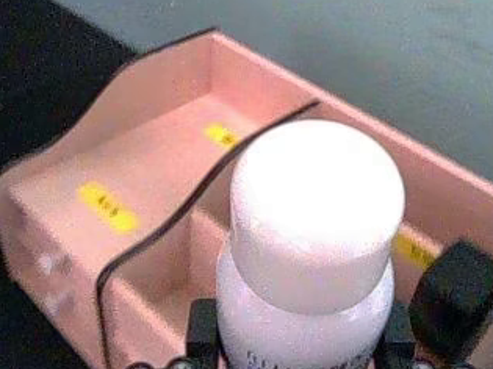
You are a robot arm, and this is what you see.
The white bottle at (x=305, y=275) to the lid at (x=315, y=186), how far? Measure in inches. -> 0.7 in
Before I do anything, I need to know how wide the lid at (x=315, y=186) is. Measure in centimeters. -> 3.2 cm
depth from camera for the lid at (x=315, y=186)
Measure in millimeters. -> 115 mm
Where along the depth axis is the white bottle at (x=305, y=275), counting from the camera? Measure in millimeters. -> 114 mm
